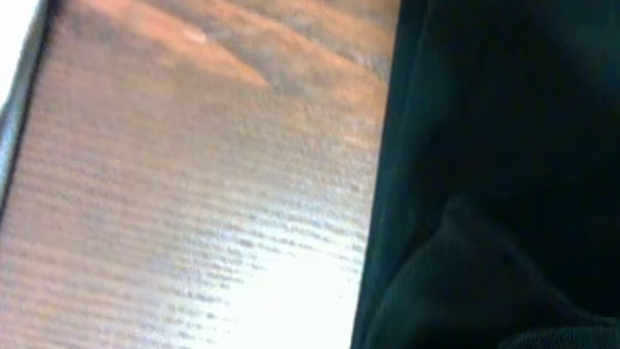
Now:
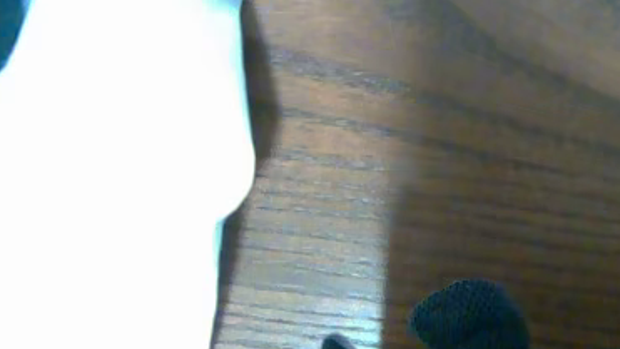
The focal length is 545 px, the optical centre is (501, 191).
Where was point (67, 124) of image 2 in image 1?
out of view
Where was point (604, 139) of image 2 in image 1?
out of view
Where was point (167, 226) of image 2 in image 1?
out of view
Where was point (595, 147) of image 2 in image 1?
out of view
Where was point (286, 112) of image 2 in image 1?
out of view
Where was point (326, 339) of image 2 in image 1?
out of view
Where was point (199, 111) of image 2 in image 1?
out of view
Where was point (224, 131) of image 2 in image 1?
out of view
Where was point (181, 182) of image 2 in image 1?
out of view
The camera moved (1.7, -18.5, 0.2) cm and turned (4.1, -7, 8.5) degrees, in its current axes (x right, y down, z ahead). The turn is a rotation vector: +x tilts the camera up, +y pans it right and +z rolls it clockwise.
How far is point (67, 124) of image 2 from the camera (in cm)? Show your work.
Same point in image 1: out of view, so can't triangulate
Estimated depth ≈ 14.1 cm
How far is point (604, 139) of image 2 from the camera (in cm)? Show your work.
Same point in image 1: out of view, so can't triangulate
Estimated depth ≈ 17.9 cm
